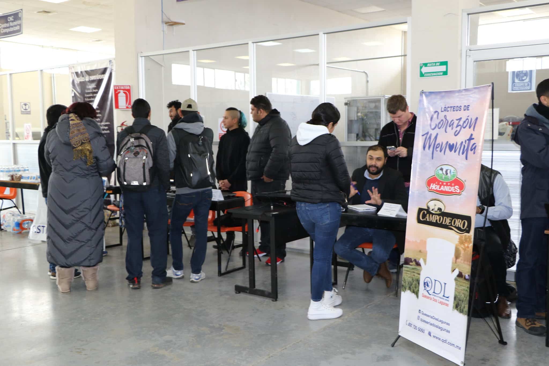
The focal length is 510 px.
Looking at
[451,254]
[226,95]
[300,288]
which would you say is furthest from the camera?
[226,95]

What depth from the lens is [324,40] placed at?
16.6 ft

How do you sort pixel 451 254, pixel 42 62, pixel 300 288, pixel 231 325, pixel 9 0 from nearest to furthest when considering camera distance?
1. pixel 451 254
2. pixel 231 325
3. pixel 300 288
4. pixel 9 0
5. pixel 42 62

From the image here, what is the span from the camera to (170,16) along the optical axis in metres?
6.82

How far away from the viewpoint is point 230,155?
17.0 ft

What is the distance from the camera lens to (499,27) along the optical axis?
15.5 ft

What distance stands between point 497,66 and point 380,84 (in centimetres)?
551

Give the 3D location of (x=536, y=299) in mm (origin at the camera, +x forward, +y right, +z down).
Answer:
(3209, 1650, 732)

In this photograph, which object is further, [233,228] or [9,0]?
[9,0]

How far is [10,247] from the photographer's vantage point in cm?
583

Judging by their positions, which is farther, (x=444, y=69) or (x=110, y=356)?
(x=444, y=69)

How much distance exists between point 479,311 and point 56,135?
10.9 feet

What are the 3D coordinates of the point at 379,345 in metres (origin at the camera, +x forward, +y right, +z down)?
(2.96, 0.61, 0.94)

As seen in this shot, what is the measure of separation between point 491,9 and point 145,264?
3.83 m

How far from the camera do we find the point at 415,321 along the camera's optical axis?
281 centimetres

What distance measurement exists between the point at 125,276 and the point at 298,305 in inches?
68.7

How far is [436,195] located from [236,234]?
365 cm

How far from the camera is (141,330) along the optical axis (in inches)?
128

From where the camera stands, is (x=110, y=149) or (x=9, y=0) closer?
(x=110, y=149)

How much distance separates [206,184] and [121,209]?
6.57 ft

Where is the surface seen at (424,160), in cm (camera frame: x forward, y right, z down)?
(276, 81, -12)

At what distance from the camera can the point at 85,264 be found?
13.2 ft

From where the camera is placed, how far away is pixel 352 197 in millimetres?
4004
